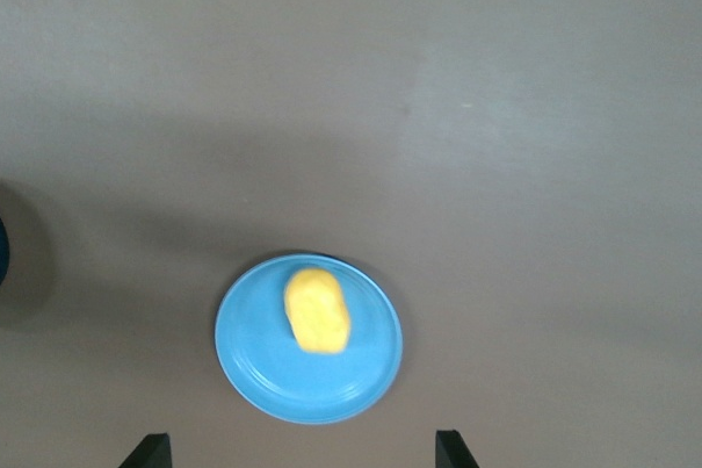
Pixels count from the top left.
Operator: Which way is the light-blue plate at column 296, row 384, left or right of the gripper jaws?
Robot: Left
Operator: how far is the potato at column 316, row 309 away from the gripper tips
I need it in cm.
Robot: 26.7cm
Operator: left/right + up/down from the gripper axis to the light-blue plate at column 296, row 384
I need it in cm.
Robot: Left by 2.8cm; down by 10.4cm
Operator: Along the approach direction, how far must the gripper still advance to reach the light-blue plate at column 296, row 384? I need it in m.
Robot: 0.339m
